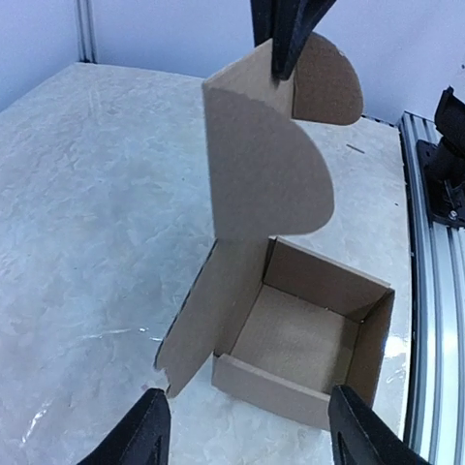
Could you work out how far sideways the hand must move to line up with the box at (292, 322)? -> right by 4.2 centimeters
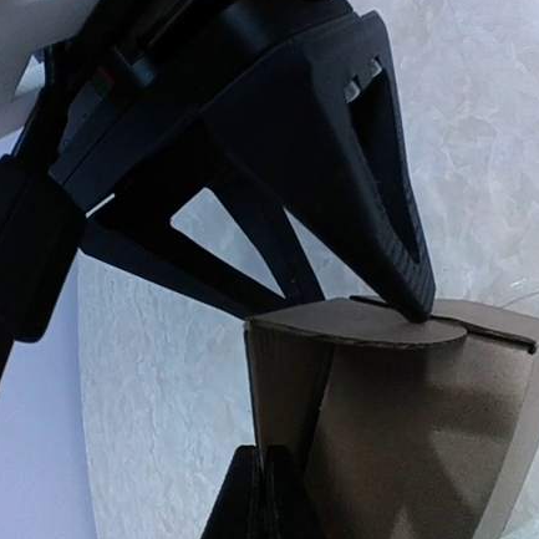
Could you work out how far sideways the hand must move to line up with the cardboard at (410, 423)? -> right by 4.0 centimeters
